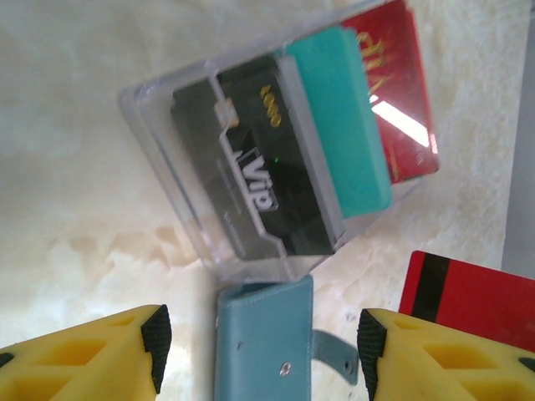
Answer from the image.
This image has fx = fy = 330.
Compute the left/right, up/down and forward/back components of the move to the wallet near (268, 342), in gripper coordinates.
right: 0.2 cm, then down: 7.8 cm, then forward: 6.1 cm
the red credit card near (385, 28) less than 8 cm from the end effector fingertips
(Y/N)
N
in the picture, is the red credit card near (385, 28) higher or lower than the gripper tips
higher
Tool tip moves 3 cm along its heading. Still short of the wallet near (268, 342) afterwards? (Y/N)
Y
